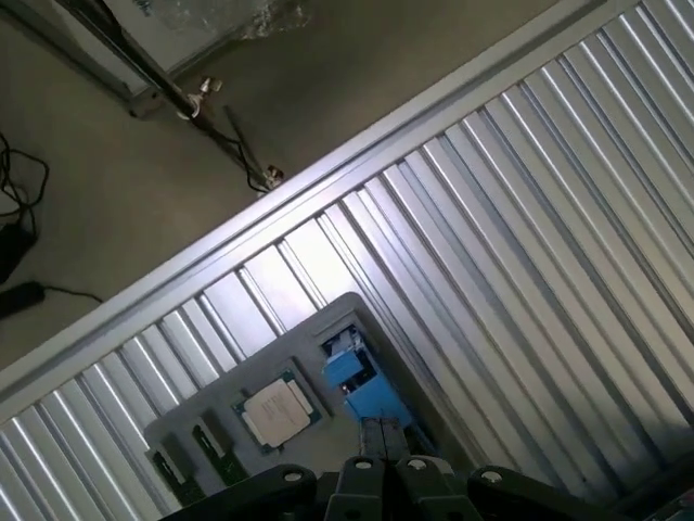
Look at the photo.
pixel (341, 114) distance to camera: 1.18 meters
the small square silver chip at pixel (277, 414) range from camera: 0.32 meters
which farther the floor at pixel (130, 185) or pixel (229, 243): the floor at pixel (130, 185)
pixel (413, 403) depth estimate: 0.34 meters
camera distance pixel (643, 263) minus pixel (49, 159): -0.86 meters
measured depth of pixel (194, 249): 0.35 meters
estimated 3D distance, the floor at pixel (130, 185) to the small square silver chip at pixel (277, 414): 1.10 meters
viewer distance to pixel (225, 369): 0.34 meters
